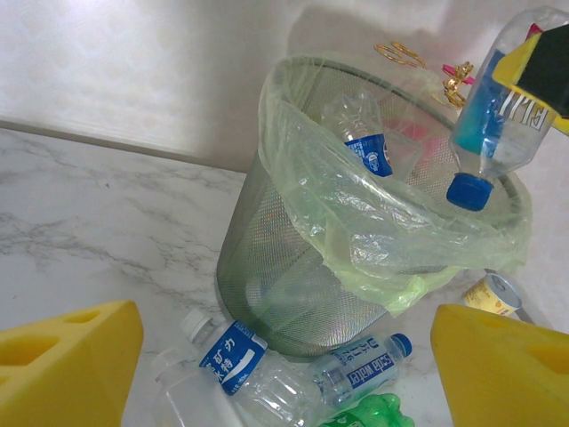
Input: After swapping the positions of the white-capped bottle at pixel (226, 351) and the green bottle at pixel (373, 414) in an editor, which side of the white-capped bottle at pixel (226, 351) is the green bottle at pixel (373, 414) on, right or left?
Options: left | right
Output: left
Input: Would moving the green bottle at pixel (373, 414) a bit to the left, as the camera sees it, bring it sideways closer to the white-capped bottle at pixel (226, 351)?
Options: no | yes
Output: yes
